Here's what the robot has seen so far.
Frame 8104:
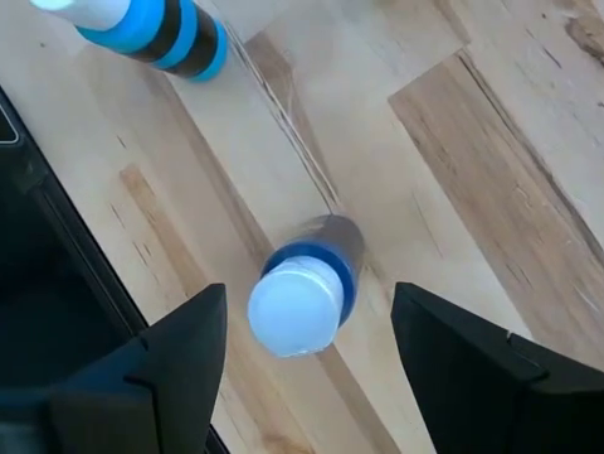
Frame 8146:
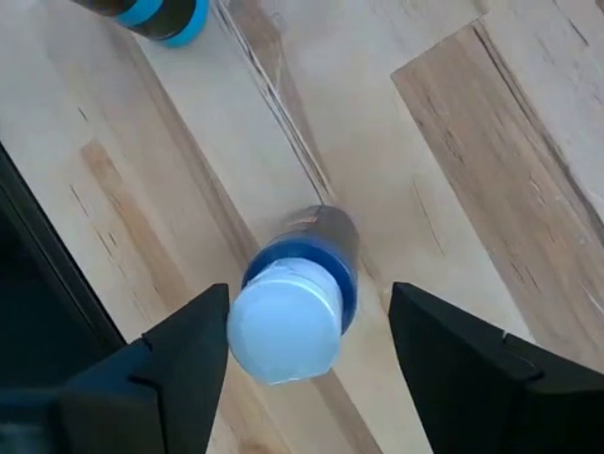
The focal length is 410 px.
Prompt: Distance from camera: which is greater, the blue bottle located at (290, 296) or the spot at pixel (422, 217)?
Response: spot at pixel (422, 217)

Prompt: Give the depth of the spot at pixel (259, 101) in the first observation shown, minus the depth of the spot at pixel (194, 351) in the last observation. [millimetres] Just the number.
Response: 139

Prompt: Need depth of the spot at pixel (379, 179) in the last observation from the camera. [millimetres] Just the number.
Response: 181

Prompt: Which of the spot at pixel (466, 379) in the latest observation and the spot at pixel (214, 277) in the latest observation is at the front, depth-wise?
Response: spot at pixel (466, 379) in the latest observation

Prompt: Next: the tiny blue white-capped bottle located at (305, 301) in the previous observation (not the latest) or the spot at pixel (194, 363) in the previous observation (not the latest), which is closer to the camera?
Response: spot at pixel (194, 363) in the previous observation (not the latest)

